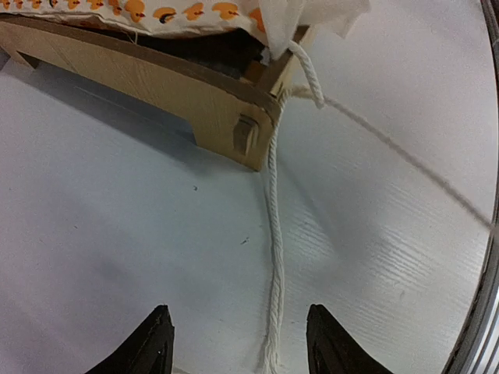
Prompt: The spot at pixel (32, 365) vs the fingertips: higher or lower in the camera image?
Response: lower

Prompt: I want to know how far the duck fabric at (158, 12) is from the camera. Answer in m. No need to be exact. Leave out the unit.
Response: 0.14

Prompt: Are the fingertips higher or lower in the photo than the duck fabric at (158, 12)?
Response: lower

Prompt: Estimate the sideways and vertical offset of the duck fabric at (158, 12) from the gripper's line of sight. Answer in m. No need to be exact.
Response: 0.05 to the left / 0.13 up

